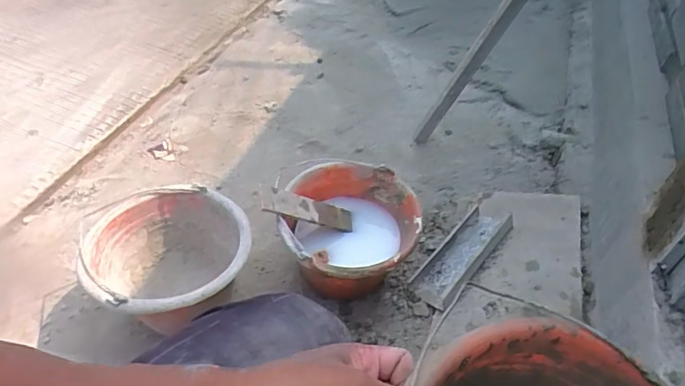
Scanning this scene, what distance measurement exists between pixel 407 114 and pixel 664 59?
0.576 meters

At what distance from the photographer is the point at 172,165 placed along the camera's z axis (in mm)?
1146

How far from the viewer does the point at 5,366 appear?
0.996 ft

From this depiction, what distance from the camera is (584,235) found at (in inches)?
37.81

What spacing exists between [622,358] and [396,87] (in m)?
1.171

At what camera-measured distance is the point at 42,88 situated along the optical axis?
1.302 meters

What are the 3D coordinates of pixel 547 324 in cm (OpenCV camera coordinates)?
(14.9, 9.5, 36.7)

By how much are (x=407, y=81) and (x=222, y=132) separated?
553mm

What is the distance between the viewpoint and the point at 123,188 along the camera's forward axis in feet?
3.511

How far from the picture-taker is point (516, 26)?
1.624 metres

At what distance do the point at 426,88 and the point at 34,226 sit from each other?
990mm

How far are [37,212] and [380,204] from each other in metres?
0.713

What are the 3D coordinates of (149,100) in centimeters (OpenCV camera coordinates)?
(-50.1, -24.0, 130.9)

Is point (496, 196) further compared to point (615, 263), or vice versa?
point (496, 196)

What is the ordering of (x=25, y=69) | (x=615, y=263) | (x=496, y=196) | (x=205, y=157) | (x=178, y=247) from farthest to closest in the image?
(x=25, y=69) > (x=205, y=157) > (x=496, y=196) > (x=178, y=247) > (x=615, y=263)

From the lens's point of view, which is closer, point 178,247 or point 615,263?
point 615,263

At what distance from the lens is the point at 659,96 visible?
0.946 meters

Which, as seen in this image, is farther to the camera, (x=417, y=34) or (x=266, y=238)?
(x=417, y=34)

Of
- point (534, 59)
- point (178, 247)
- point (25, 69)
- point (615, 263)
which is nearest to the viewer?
point (615, 263)

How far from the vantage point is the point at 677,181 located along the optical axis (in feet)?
2.186

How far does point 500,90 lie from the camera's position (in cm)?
140.3

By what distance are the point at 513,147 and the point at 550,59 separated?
1.445ft

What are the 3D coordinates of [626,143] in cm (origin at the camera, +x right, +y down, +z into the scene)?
(54.2, -9.4, 96.6)
